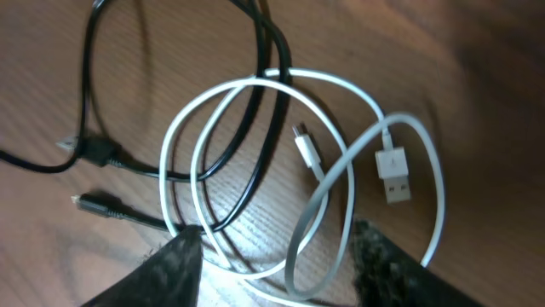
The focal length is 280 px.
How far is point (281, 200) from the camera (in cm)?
15.6
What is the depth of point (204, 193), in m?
0.167
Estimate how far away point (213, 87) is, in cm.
16.7
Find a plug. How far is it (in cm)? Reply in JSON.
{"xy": [392, 167], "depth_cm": 14.0}
